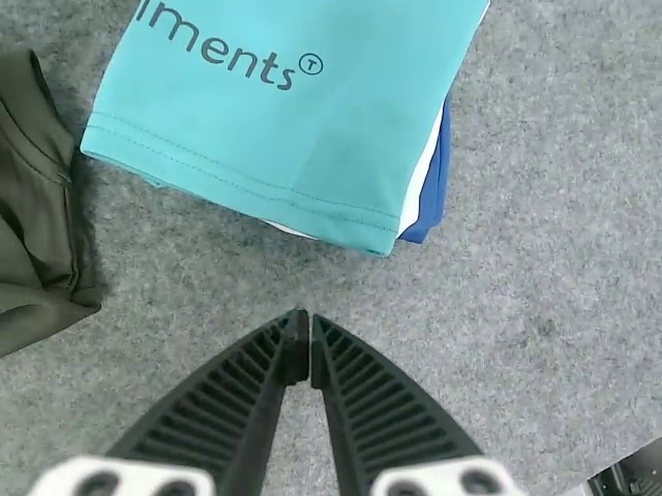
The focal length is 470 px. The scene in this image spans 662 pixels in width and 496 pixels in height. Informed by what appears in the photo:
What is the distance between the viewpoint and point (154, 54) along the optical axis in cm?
20.3

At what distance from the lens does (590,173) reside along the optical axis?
1.063 ft

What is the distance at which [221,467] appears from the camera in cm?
7.8

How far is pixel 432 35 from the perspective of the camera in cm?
21.5

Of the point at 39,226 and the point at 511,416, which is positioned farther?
the point at 511,416

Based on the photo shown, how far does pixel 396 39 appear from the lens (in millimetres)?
217

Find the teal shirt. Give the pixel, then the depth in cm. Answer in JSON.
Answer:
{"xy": [309, 113], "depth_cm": 21.3}

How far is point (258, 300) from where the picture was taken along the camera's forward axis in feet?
0.840

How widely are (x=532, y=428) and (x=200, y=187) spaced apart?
0.248 metres

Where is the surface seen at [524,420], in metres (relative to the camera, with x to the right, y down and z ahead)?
(0.116, 0.108, 0.295)

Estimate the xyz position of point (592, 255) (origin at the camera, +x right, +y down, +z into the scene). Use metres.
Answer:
(0.171, 0.005, 0.319)

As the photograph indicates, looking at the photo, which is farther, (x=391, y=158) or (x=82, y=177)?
(x=82, y=177)

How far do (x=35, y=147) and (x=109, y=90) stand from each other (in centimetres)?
4.8

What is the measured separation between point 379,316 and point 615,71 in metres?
0.250

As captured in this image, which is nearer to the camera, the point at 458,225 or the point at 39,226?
the point at 39,226

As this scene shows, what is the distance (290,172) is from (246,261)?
6.9cm

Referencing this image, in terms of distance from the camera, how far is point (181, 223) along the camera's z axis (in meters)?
0.248

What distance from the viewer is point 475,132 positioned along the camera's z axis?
0.990 feet
